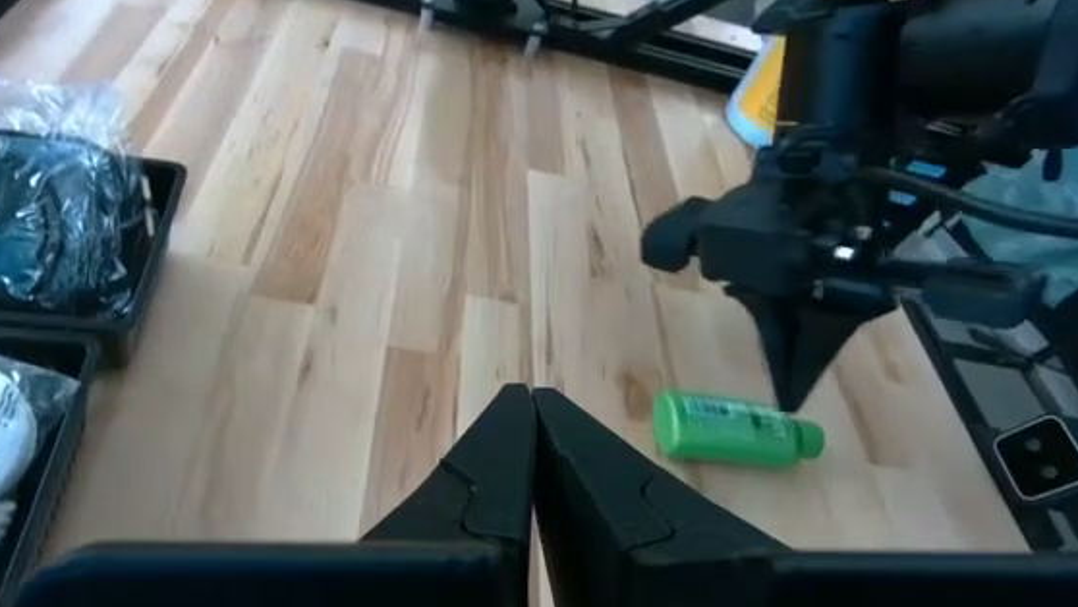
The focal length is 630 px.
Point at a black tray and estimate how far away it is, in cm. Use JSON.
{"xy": [66, 352], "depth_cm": 26.4}
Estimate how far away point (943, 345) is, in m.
0.490
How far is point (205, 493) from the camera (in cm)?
29.1
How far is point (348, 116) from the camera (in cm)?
49.6
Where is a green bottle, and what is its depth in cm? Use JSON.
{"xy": [709, 428], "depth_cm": 35.4}
